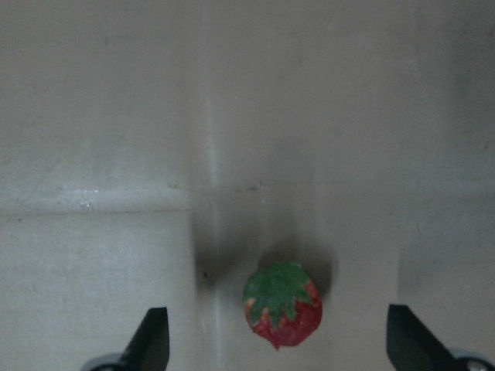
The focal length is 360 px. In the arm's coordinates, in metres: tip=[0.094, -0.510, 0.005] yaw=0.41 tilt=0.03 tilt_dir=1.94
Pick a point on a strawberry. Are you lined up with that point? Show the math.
Strawberry: at (282, 301)
Where the gripper would land: (275, 315)
Gap right in the image ≈ 0.001 m
Gap up in the image ≈ 0.015 m
Image right, in the arm's axes = (cos(yaw), sin(yaw)) = (cos(0.41), sin(0.41)) = (0.917, 0.399)
Image up, in the arm's axes = (-sin(yaw), cos(yaw)) = (-0.399, 0.917)
Move = gap right × image right + gap up × image up = 0.001 × (0.917, 0.399) + 0.015 × (-0.399, 0.917) = (-0.005, 0.014) m
Target = tip + move = (0.094, -0.510) + (-0.005, 0.014) = (0.089, -0.496) m
Length of the move = √((-0.005)² + 0.014²) = 0.015 m
Lined up (within 0.02 m)? 0.015 < 0.02, so yes
